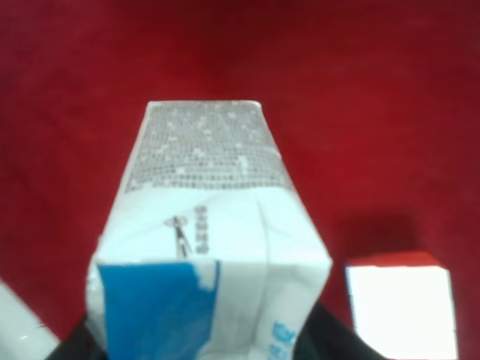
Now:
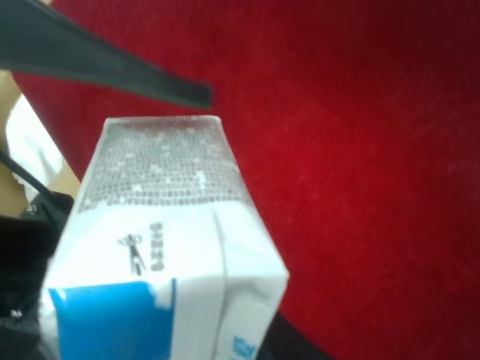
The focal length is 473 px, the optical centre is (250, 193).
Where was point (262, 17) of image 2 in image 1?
out of view
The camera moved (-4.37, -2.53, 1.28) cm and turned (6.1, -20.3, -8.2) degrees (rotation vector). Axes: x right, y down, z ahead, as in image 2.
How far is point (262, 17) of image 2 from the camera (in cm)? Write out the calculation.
In image 1: out of view, so can't triangulate
Depth ≈ 33.8 cm
